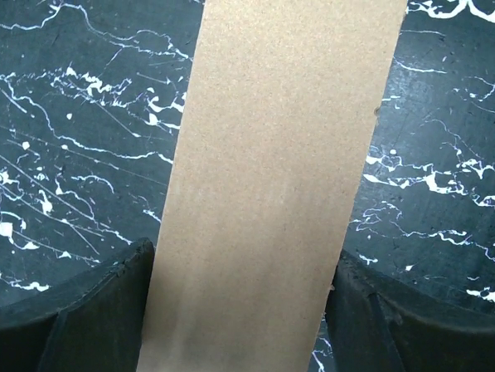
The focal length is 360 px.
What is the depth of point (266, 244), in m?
0.119
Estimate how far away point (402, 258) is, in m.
0.300
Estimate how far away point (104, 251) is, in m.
0.320
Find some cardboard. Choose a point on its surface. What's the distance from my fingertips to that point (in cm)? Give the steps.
Where the fingertips would meet: at (235, 245), depth ≈ 14.9 cm
Cardboard: at (293, 60), depth ≈ 11.1 cm
Ahead = object depth - fingertip depth = 11.1 - 14.9 = -3.8 cm
Right of the fingertips ≈ 1.8 cm
Down from the fingertips ≈ -6.2 cm
Distance = √(ahead² + right² + down²) = √((-3.8)² + 1.8² + (-6.2)²) = 7.5 cm
